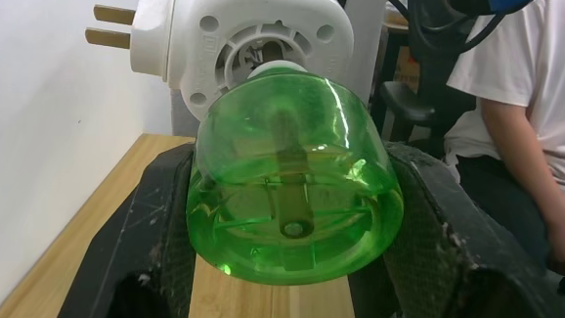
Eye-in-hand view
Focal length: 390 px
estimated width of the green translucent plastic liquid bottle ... 3.9 cm.
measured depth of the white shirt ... 82.3 cm.
